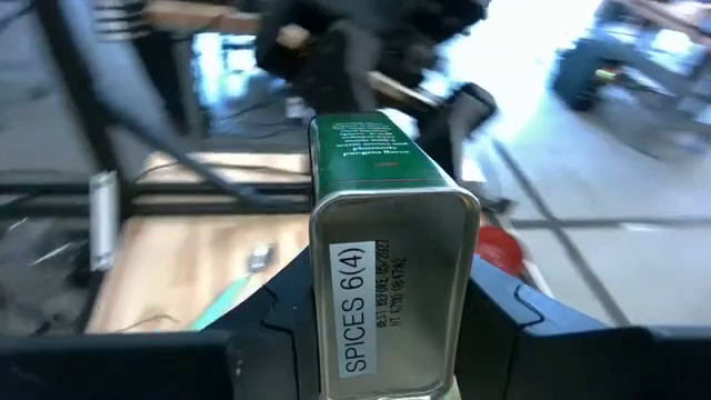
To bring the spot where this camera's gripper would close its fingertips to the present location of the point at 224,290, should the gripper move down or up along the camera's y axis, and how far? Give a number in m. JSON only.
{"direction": "down", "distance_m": 0.132}

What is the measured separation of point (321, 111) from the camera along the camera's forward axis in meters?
0.218

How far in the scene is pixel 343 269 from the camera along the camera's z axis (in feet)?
0.235

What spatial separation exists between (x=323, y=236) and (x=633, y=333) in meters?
0.047

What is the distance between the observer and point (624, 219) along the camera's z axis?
2222mm

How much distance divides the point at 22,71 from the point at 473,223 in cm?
299.0

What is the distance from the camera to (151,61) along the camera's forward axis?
1519 mm

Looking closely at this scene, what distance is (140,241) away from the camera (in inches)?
24.40

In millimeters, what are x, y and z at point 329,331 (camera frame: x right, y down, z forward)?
(-5, 29, 77)

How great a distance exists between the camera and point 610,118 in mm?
3150

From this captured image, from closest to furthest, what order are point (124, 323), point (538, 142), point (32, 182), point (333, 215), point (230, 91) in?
point (333, 215), point (124, 323), point (32, 182), point (230, 91), point (538, 142)

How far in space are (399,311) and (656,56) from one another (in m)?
3.847

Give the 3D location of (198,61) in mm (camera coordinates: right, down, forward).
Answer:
(-671, -584, 1561)

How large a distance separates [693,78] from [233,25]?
3.217 metres

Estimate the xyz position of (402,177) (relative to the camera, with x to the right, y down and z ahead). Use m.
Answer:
(0.010, -0.004, 0.072)

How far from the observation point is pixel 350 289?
0.242 ft

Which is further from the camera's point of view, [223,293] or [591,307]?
[591,307]

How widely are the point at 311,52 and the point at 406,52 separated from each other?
0.071 m

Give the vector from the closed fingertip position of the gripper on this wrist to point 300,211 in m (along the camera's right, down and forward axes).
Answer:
(-0.115, 0.011, 0.613)

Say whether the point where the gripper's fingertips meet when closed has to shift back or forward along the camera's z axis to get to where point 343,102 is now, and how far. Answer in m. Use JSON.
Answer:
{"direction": "forward", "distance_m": 0.097}

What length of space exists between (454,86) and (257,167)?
0.594 metres

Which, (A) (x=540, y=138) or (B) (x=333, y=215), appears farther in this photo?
(A) (x=540, y=138)

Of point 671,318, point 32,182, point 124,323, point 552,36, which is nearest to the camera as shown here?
point 124,323

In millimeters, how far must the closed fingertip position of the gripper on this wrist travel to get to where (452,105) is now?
180

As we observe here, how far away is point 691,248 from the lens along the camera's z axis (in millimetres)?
2113

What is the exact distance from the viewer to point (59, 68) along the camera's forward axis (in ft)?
1.477

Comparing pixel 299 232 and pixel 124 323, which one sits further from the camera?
pixel 299 232
